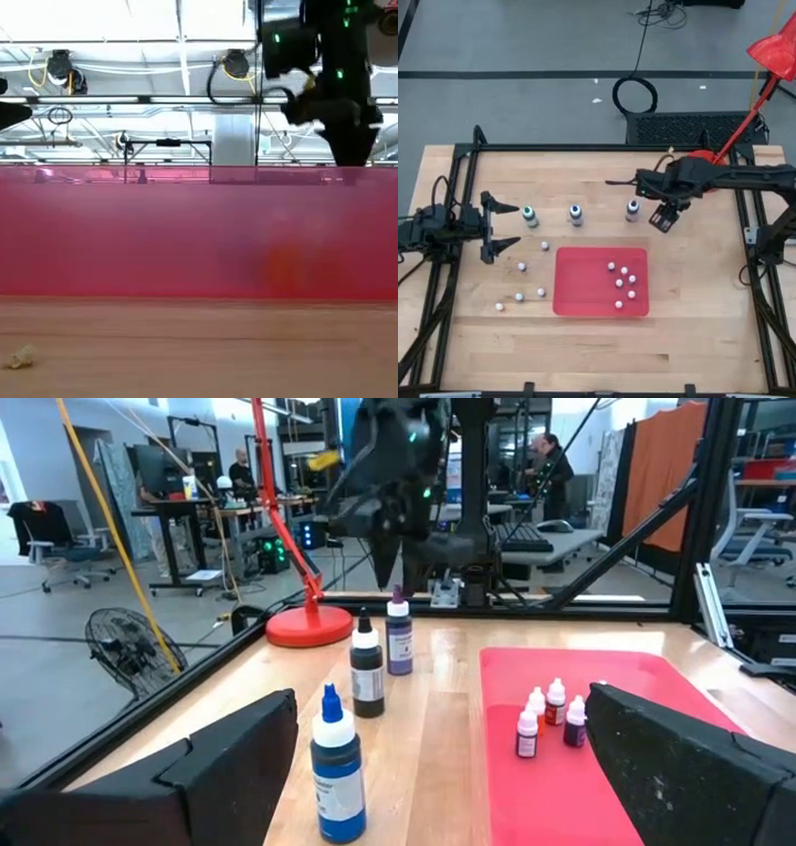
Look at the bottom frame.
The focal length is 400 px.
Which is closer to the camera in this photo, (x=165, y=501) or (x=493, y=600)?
(x=493, y=600)

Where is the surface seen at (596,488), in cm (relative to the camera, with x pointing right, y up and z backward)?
(201.7, 141.1, -413.8)

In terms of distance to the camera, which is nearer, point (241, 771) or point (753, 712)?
point (241, 771)

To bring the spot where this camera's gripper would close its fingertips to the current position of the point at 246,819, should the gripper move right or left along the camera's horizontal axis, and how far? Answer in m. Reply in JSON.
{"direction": "left", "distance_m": 0.040}

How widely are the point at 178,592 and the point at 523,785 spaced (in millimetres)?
4048

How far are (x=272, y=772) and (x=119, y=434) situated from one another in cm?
544.0

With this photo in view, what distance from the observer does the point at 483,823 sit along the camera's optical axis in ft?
1.016

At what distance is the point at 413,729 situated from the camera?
427 millimetres

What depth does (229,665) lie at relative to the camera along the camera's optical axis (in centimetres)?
58.4

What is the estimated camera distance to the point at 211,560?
13.012 ft

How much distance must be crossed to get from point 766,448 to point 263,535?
5112 mm

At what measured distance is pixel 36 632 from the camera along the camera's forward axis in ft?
9.494

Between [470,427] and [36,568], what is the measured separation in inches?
203.97

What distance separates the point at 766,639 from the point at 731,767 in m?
0.850

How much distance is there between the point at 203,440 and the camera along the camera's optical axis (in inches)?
168.69

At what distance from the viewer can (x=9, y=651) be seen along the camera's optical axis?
2.650 meters

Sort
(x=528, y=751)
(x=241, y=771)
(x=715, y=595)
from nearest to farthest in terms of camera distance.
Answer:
(x=241, y=771), (x=528, y=751), (x=715, y=595)

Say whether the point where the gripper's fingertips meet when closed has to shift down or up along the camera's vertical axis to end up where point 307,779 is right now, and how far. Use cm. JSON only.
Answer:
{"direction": "down", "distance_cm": 11.8}

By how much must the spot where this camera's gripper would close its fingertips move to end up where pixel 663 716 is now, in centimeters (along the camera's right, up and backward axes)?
(4.3, 0.0, 2.8)

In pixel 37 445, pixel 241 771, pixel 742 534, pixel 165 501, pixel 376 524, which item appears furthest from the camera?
pixel 37 445

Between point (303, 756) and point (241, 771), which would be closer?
point (241, 771)

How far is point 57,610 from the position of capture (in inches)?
133.45

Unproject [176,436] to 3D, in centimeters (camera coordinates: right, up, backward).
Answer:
(-229.1, 191.8, -405.4)

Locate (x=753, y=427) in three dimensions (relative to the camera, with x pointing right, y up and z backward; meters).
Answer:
(3.617, 2.042, -4.105)

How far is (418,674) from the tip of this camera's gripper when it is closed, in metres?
0.438

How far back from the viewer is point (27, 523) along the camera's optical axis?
3.780 m

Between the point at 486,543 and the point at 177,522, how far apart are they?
3.967m
